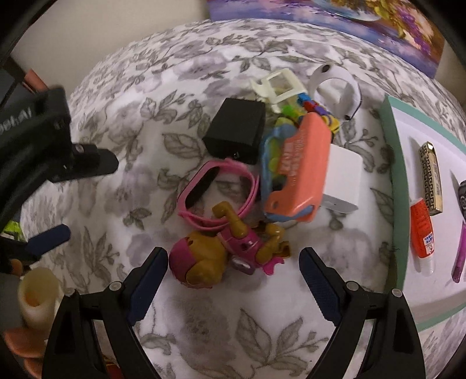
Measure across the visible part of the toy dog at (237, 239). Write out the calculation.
Actual size ≈ 7.5 cm
Endpoints: (169, 254), (284, 230)
Apparent size = √((284 − 169)² + (254 − 230)²) = 117 px
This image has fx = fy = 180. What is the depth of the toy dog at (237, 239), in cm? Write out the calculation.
Depth = focal length × actual size ÷ apparent size = 180 × 7.5 ÷ 117 = 11.5 cm
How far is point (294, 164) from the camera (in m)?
0.098
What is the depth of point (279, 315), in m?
0.112
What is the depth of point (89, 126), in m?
0.221
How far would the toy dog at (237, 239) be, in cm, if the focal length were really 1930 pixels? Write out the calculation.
Depth = focal length × actual size ÷ apparent size = 1930 × 7.5 ÷ 117 = 123.7 cm
